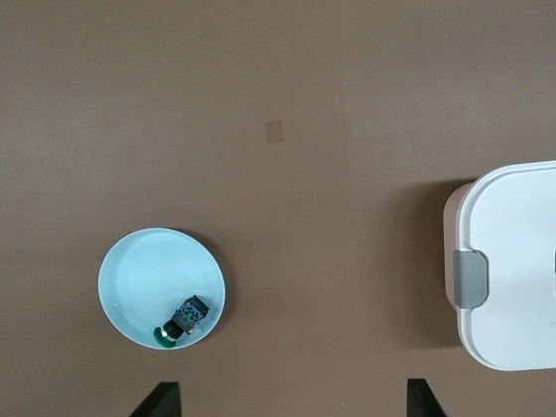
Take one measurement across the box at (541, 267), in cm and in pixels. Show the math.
Real span ≈ 23.7 cm
Edges: (538, 163), (545, 368)
Apparent span = √((545 - 538)² + (368 - 163)²) = 205 px
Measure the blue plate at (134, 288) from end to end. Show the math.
Real span ≈ 18.7 cm
Edges: (98, 288), (224, 288)
Apparent span = 224 - 98 = 126 px
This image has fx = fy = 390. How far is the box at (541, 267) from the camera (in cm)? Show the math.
Distance from the camera = focal length × real span / apparent span = 390 × 23.7 / 205 = 45.1 cm
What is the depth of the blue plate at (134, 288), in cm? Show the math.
Distance from the camera = focal length × real span / apparent span = 390 × 18.7 / 126 = 57.9 cm
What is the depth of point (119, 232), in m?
0.566
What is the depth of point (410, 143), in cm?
54.6
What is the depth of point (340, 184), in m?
0.556
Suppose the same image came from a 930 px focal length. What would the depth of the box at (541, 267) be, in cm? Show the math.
Distance from the camera = focal length × real span / apparent span = 930 × 23.7 / 205 = 107.5 cm
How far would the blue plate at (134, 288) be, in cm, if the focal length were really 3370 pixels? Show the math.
Distance from the camera = focal length × real span / apparent span = 3370 × 18.7 / 126 = 500.2 cm
